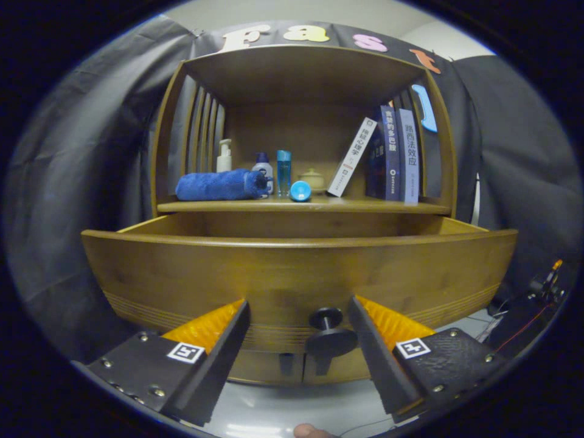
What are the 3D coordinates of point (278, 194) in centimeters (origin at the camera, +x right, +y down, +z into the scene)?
(-3.7, -7.8, 55.8)

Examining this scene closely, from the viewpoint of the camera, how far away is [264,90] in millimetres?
466

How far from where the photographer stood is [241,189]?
34.4cm

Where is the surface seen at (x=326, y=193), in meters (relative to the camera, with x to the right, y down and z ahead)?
(0.091, -0.080, 0.524)

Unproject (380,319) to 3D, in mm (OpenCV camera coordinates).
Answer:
(55, 71, 101)

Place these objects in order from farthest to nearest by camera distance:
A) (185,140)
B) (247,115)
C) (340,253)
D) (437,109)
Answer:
(247,115) → (185,140) → (437,109) → (340,253)

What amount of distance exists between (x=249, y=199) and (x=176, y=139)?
544mm

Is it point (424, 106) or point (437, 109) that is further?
point (424, 106)

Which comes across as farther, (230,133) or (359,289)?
(230,133)

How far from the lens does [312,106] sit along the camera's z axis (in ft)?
1.903

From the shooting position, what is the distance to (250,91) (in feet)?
1.534

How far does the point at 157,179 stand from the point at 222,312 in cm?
30.1

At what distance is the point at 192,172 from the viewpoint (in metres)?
0.426

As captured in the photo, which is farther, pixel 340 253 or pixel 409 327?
pixel 340 253

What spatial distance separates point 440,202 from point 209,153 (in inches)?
22.90

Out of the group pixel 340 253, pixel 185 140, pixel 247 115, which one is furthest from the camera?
pixel 247 115

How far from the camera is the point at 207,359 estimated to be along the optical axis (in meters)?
0.061

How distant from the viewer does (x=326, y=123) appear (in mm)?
593

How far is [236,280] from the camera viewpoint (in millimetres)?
133

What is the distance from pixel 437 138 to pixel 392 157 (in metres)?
0.541

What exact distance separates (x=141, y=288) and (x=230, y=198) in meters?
0.246

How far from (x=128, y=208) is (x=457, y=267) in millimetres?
872

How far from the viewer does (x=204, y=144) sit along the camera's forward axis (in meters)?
0.460
